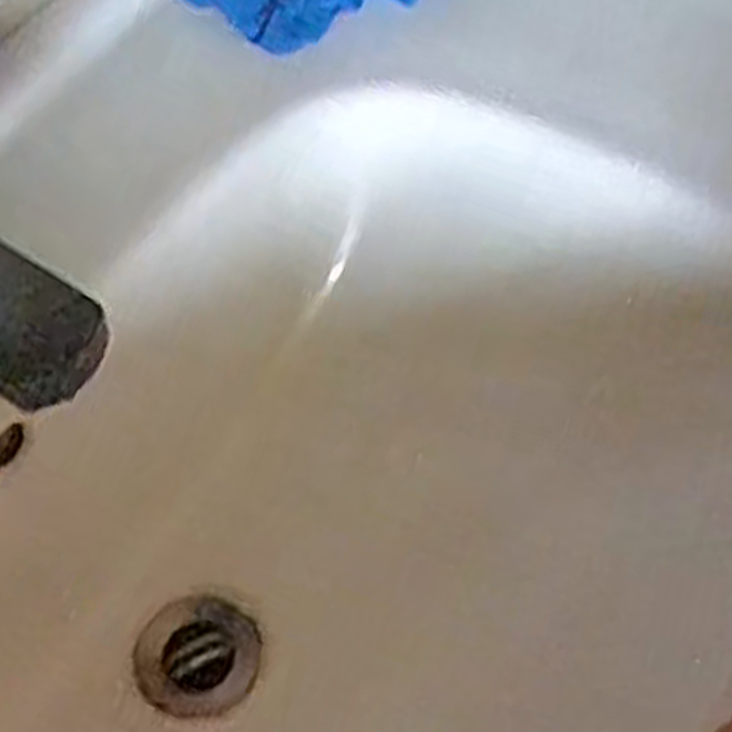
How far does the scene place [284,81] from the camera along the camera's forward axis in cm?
60.9

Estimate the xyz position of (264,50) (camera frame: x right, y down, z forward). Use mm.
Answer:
(-52, -163, 623)

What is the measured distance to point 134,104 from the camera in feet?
2.119

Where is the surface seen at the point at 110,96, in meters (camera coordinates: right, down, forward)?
(-0.138, -0.146, 0.649)

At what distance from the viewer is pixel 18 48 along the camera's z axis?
648 mm

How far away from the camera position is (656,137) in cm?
65.5

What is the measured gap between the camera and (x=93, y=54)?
64.3 cm

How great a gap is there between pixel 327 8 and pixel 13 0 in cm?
17.0

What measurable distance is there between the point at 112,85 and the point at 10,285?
27.2cm

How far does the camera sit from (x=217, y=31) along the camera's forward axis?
0.611m

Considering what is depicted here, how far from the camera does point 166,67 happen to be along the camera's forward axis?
2.065ft

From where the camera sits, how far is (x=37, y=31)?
64.4 centimetres

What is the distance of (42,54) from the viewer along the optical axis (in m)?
0.648

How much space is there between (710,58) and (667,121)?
0.050 meters

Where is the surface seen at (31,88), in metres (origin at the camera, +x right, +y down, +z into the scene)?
(-0.185, -0.153, 0.658)
